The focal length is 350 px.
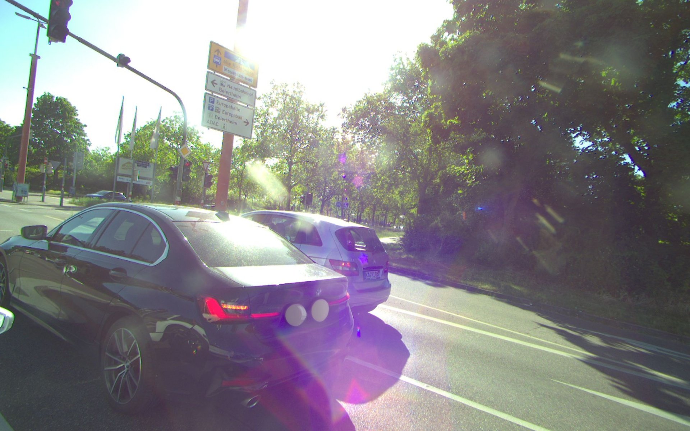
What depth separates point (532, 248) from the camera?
44.3ft

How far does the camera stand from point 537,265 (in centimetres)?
1268

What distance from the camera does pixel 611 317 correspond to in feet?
28.7

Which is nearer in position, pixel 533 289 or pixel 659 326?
pixel 659 326

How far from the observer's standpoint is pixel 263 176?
57438 millimetres

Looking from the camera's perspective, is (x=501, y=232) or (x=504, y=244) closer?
(x=504, y=244)

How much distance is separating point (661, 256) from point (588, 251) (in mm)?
2087

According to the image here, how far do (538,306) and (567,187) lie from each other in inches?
319

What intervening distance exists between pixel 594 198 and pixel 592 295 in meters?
6.20

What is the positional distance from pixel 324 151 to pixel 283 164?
910 cm

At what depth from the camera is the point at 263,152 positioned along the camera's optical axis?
108 feet

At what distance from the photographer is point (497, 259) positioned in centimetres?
1381

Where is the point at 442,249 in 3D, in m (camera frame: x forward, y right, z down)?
(15.70, 4.24, 1.05)

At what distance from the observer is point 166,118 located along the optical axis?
3861 cm

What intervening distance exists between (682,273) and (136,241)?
1386cm

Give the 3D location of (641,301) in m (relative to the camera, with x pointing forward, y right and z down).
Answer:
(10.35, 8.62, 2.15)

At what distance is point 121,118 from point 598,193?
3746 cm

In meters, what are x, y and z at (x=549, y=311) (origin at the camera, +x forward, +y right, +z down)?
(9.53, 5.45, 2.22)

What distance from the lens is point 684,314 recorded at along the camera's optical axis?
31.3 ft

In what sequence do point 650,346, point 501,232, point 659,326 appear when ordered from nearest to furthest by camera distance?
point 650,346 < point 659,326 < point 501,232

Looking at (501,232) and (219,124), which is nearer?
(219,124)

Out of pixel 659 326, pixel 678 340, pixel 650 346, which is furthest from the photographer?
pixel 659 326

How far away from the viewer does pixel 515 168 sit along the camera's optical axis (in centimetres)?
1159
